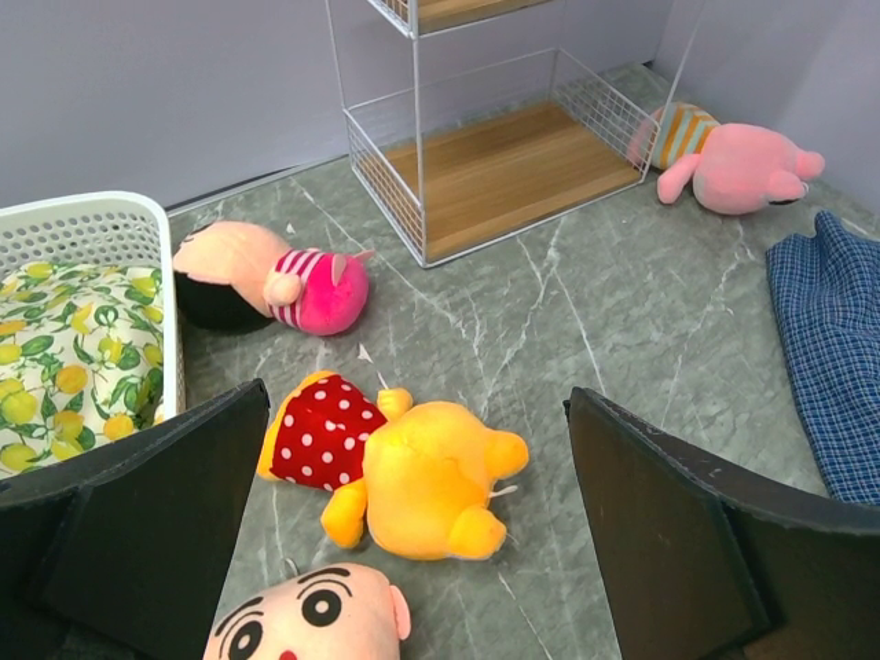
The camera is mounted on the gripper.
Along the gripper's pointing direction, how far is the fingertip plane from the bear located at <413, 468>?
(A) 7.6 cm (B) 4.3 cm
A
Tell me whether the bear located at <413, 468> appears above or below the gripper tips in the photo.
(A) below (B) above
A
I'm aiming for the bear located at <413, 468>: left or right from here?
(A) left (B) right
A
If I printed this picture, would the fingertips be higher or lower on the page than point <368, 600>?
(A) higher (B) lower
A
